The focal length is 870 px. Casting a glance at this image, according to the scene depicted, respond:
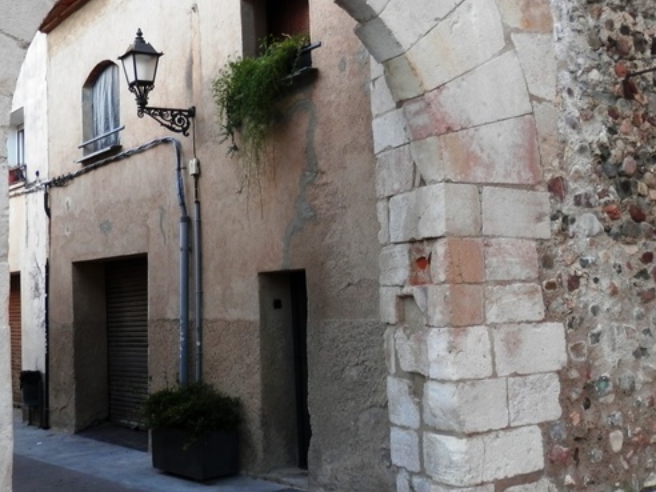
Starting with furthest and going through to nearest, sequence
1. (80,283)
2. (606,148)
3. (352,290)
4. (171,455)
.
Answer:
(80,283) → (171,455) → (352,290) → (606,148)

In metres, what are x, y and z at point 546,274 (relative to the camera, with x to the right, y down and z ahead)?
(1.06, 0.13, 4.32)

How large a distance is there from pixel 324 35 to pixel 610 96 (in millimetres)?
1940

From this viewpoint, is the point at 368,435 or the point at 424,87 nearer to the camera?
the point at 424,87

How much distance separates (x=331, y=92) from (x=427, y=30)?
1.83 m

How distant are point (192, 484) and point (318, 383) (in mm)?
1401

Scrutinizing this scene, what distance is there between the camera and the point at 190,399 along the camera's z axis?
6684 mm

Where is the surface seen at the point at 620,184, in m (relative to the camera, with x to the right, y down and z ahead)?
(1.55, -0.33, 4.73)

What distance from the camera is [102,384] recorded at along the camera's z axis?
923 centimetres

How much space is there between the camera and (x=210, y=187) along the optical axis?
7094mm

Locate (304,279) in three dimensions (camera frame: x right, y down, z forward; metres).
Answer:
(-0.18, 0.25, 6.67)

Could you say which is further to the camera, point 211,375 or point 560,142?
point 211,375

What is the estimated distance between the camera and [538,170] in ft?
14.2

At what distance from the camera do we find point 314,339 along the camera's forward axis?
19.2 ft

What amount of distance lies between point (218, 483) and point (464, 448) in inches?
120

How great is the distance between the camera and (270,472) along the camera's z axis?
646 centimetres

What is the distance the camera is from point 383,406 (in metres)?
5.31

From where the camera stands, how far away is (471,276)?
400 centimetres

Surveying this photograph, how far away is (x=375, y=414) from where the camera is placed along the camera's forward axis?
537 centimetres

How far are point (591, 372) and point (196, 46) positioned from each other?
14.3 ft

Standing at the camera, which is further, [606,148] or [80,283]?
[80,283]

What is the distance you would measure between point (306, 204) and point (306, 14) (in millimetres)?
1490

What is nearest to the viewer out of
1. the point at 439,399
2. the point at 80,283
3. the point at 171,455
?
the point at 439,399
